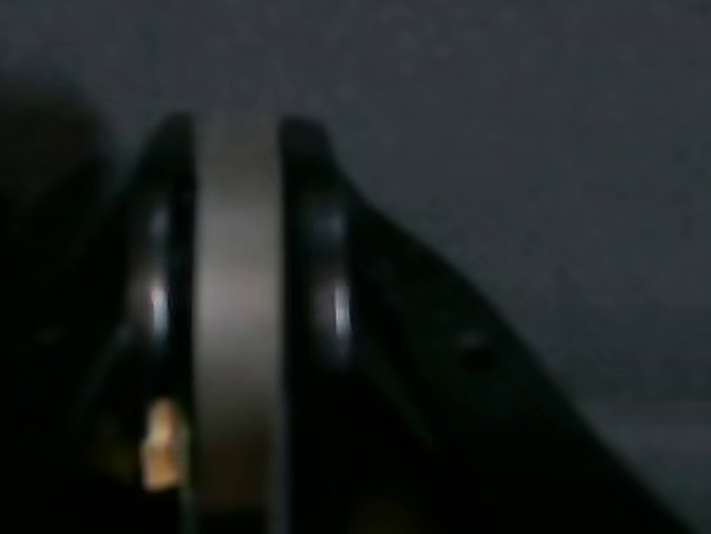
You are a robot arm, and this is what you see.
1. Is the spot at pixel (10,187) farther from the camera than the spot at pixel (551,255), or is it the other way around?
That would be the spot at pixel (551,255).
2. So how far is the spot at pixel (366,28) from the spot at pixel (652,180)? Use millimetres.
The distance is about 60 millimeters.
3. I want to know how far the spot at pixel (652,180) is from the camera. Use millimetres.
Maybe 181 millimeters.
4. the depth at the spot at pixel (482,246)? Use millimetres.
173 millimeters from the camera.
